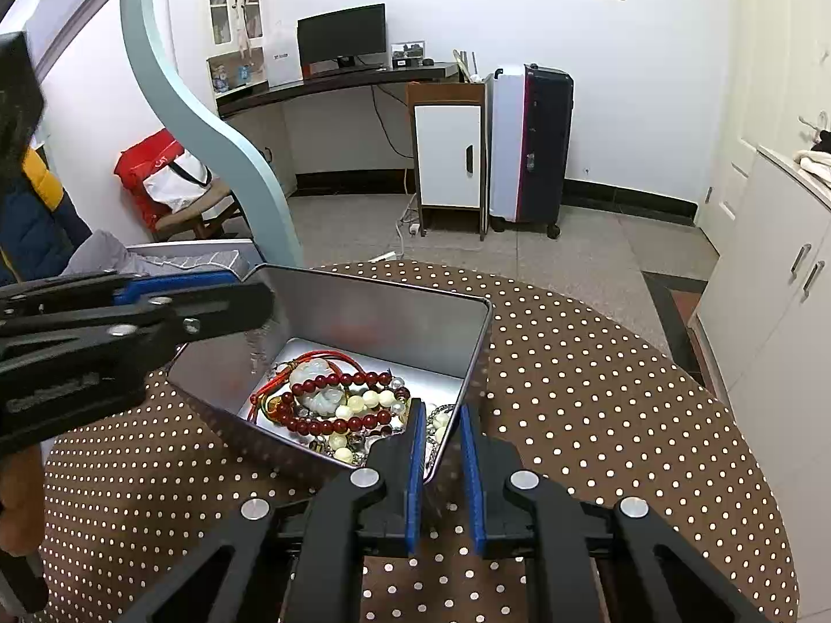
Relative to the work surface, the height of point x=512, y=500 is 0.090 metres.
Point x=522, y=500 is 0.091 metres above the work surface.
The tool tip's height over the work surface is 0.055 metres.
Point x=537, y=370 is 0.000 metres above the work surface.
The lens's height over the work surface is 0.172 metres.
